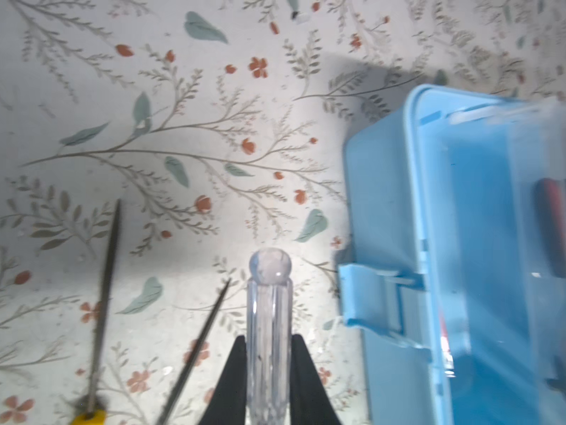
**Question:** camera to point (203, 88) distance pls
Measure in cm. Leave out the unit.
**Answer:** 16.9

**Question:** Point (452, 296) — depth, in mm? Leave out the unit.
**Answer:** 264

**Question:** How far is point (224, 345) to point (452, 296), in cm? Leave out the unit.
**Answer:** 24.1

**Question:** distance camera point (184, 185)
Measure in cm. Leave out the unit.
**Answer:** 16.0

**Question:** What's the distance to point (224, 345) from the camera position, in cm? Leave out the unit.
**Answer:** 16.5

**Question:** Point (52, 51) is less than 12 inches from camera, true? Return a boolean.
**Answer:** true

